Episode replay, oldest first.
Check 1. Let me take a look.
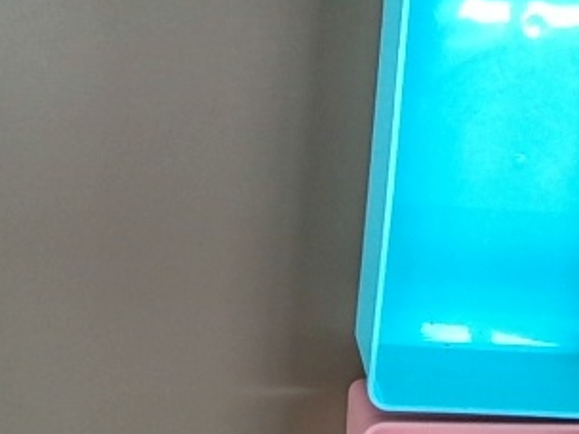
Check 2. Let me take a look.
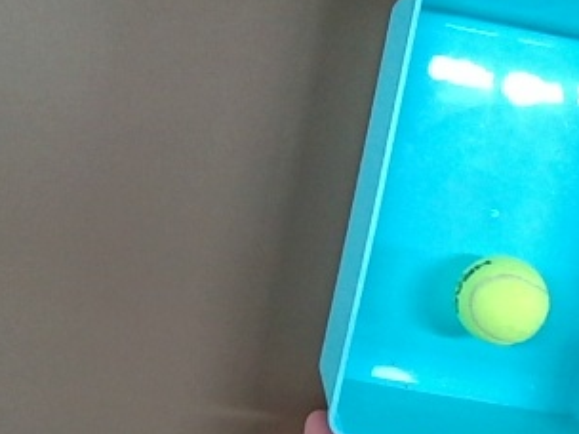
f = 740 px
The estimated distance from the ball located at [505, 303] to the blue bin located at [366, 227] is 12.1 cm.
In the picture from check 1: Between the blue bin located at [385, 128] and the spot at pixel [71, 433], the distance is 34.0 cm.
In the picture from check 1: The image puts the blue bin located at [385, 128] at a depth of 48.4 cm.
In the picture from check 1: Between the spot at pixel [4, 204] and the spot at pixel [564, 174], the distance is 42.2 cm.
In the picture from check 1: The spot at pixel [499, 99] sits 56.1 cm from the camera.
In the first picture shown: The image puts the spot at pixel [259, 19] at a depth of 53.4 cm.
